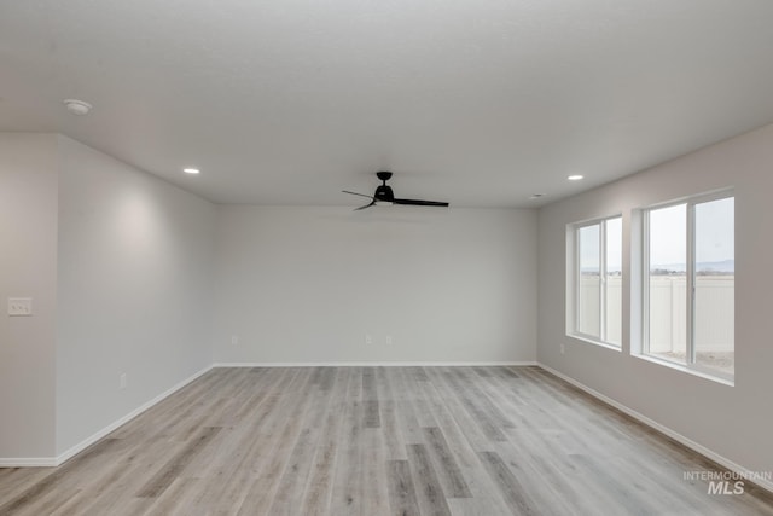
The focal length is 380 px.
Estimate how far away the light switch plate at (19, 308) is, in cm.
286.1
